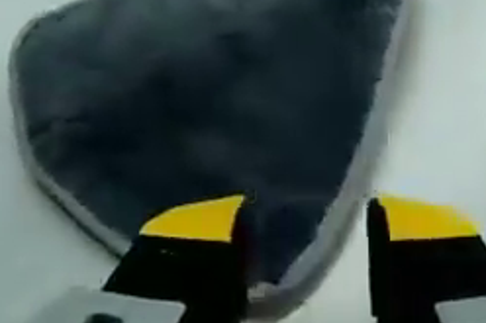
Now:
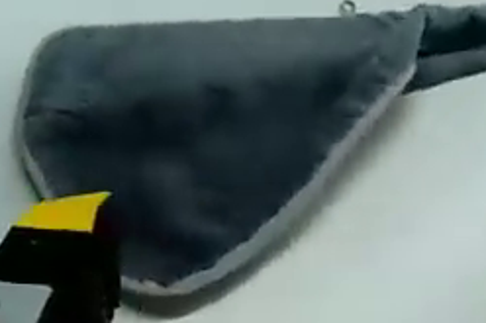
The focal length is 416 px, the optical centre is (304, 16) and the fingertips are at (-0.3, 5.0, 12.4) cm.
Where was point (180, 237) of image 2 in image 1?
[268, 216]
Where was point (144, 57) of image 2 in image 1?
[133, 24]
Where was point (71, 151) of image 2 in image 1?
[98, 161]
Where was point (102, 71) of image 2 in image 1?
[95, 55]
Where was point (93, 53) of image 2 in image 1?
[75, 37]
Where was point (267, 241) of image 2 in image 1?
[356, 191]
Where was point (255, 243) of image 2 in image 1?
[346, 197]
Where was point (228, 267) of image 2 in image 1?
[329, 234]
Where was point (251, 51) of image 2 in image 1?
out of view
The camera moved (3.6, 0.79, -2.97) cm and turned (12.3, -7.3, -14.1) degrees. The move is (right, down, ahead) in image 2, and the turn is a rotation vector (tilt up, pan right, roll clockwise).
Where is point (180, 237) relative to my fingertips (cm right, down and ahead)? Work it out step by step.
Same point in image 1: (268, 216)
Lens distortion: too large to triangulate
Depth by eye ≈ 16.8 cm
Right of the camera ≈ -5.8 cm
Down from the camera ≈ 10.3 cm
From the fingertips = (right, down, depth) − fingertips = (-5.8, 10.3, 16.8) − (-0.3, 5.0, 12.4) = (-5.5, 5.3, 4.4) cm
Would closing now pinch that exact spot? no
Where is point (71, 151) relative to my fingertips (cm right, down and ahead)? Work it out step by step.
Same point in image 1: (98, 161)
Lens distortion: too large to triangulate
Depth by eye ≈ 20.3 cm
Right of the camera ≈ -13.4 cm
Down from the camera ≈ 7.7 cm
From the fingertips = (right, down, depth) − fingertips = (-13.4, 7.7, 20.3) − (-0.3, 5.0, 12.4) = (-13.1, 2.7, 7.9) cm
Would closing now pinch that exact spot? no
